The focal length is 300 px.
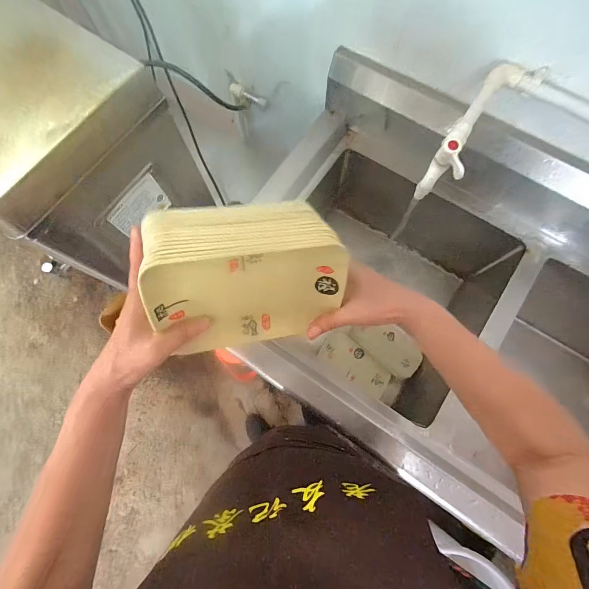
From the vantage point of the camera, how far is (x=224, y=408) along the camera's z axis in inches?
49.72

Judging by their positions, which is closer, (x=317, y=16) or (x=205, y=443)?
(x=317, y=16)

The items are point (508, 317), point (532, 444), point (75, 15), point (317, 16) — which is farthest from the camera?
point (75, 15)

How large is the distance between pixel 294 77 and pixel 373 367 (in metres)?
0.780

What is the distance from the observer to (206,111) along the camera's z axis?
3.725 feet

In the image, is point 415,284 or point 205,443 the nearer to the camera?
point 415,284

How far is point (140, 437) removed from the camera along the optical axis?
126.5 centimetres

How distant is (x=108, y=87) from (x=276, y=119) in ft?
1.945

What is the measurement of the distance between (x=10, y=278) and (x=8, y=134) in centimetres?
150.6

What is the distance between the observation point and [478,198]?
2.239 ft

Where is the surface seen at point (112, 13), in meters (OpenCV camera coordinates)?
(-0.667, -1.026, 1.123)

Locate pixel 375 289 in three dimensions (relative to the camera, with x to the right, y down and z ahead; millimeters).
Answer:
(89, -5, 331)

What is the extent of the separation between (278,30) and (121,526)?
1.712 meters

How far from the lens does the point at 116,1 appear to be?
1.090 metres

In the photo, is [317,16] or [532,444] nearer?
[532,444]

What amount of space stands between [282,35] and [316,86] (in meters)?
0.134

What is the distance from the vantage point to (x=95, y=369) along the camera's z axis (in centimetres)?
28.5

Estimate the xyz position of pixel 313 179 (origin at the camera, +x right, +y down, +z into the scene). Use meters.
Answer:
(0.044, -0.255, 0.683)

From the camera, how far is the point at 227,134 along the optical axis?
3.931 ft

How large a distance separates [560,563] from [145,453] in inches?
55.08

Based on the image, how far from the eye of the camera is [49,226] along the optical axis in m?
0.384

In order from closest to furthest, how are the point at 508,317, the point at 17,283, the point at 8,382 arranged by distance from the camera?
the point at 508,317, the point at 8,382, the point at 17,283

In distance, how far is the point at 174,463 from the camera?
121.0cm
